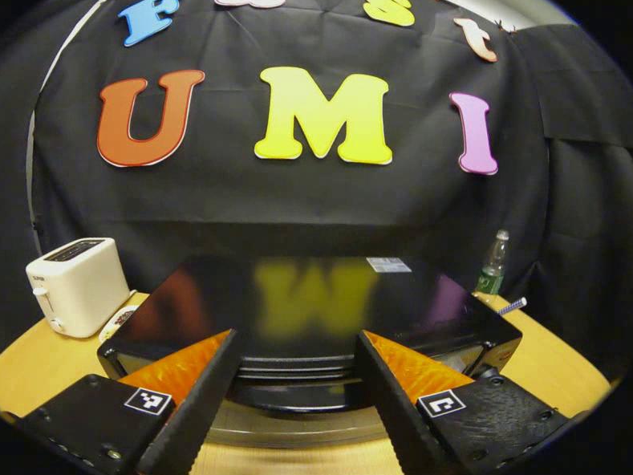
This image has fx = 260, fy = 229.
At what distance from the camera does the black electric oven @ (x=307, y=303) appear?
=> about 7.9 inches
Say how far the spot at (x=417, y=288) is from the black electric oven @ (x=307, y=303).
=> about 4.3 inches
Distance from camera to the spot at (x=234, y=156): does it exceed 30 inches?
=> no
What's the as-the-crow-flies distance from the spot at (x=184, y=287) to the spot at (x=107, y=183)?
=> about 19.2 inches
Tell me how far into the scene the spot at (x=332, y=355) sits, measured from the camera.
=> about 5.5 inches
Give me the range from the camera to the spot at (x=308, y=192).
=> about 21.8 inches
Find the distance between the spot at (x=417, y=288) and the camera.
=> about 9.1 inches
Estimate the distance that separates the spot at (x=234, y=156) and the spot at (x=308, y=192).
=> about 7.3 inches
